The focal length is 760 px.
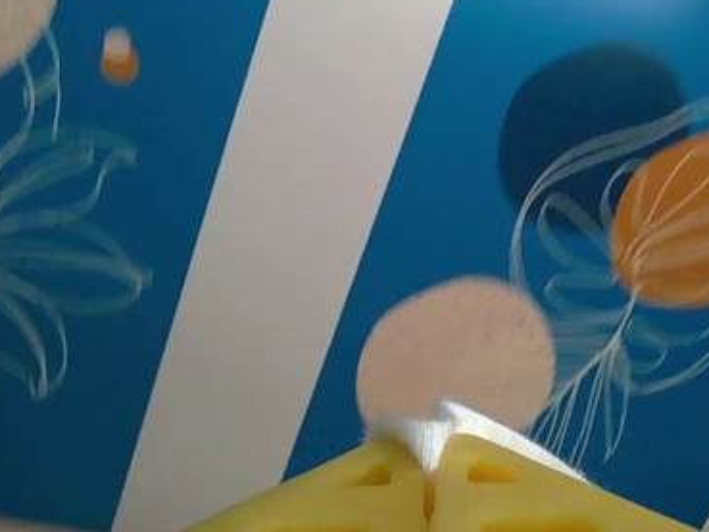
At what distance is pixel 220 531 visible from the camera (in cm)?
7.3

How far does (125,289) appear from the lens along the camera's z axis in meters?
0.59

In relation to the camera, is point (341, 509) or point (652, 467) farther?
point (652, 467)

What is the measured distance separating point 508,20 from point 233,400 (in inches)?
14.51

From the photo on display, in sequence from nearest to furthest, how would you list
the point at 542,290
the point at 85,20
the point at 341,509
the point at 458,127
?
1. the point at 341,509
2. the point at 85,20
3. the point at 458,127
4. the point at 542,290

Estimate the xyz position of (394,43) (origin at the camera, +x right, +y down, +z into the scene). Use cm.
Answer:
(2.9, -16.0, 53.1)

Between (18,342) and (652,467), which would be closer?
(18,342)

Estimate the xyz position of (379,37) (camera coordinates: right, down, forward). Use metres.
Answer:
(0.018, -0.164, 0.529)

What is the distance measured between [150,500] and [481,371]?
295mm

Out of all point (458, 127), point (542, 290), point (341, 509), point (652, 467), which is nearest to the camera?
point (341, 509)

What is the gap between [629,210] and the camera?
23.55 inches

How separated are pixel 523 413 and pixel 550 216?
0.18 metres

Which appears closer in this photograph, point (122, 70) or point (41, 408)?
point (122, 70)

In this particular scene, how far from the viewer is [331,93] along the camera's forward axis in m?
0.54

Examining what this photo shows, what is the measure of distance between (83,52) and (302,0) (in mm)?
153

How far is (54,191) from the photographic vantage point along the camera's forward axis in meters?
0.55

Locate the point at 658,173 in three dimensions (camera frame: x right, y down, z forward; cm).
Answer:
(24.5, -7.4, 58.8)

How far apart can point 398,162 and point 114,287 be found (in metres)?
0.23

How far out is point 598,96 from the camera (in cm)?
55.9

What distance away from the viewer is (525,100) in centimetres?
55.6

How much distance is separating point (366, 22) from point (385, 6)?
0.02m

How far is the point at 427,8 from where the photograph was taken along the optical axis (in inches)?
20.63

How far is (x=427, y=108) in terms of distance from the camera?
21.75 inches
